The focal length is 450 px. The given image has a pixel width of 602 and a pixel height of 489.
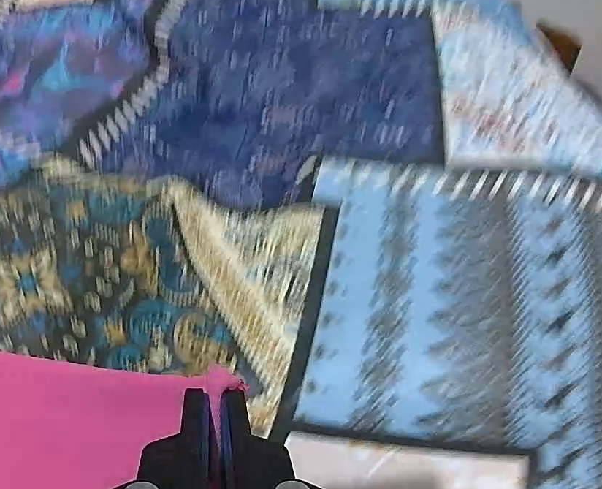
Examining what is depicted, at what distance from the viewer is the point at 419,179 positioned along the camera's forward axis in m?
0.25

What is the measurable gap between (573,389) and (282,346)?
0.14m

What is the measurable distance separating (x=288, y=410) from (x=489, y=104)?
23.1cm

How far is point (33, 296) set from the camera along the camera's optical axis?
0.18 m

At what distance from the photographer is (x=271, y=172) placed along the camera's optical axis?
27.2cm

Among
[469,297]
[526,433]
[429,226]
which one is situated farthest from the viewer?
[429,226]

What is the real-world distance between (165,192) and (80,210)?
0.168 ft

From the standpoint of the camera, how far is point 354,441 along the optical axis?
0.554 ft

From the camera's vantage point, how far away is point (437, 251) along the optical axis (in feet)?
0.73

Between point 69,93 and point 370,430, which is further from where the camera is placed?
point 69,93

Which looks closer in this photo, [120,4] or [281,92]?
[281,92]

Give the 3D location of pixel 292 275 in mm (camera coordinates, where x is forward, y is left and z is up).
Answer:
(223, 4, -15)

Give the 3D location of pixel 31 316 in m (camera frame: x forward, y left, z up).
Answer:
(0.175, 0.120, -0.031)

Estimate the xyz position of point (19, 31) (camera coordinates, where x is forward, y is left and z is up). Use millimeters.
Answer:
(371, 278, 236)

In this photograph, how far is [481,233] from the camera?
0.23 m

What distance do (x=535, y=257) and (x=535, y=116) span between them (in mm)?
113

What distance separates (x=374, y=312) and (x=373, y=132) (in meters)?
0.12

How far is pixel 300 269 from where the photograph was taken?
0.737 ft

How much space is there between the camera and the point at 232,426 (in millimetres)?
99

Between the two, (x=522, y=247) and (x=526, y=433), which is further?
(x=522, y=247)

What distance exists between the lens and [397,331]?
20.1cm

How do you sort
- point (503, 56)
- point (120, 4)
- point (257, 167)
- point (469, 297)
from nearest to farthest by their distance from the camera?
1. point (469, 297)
2. point (257, 167)
3. point (503, 56)
4. point (120, 4)

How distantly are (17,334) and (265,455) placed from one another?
0.464 ft
